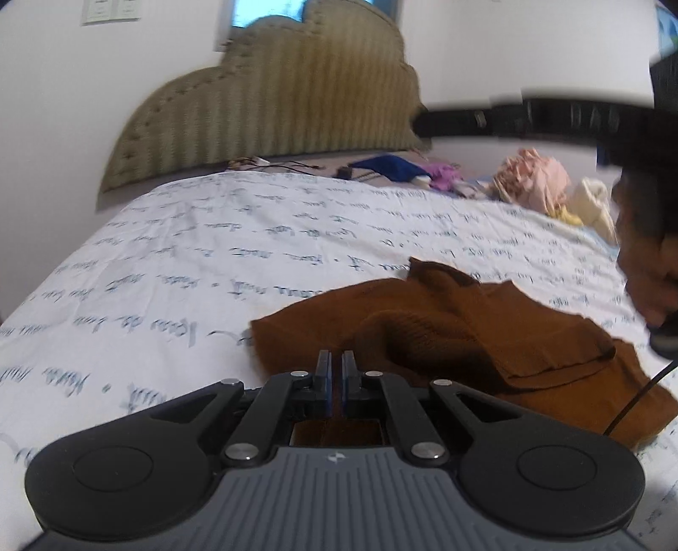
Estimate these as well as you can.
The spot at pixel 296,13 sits 86.9 centimeters from the camera.
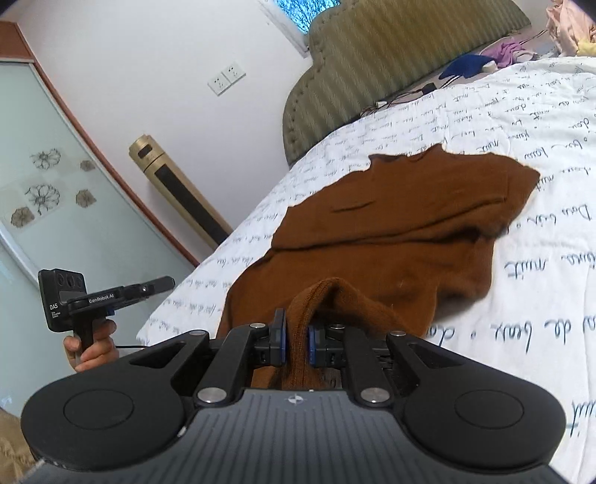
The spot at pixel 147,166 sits 102.8 centimeters from the camera.
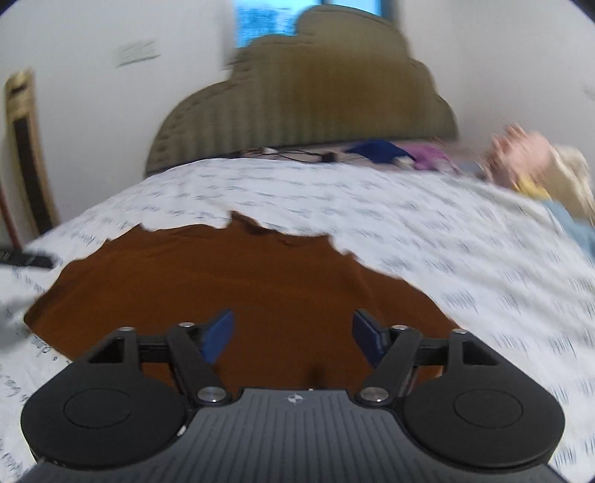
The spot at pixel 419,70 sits 136.9 centimeters from the camera.
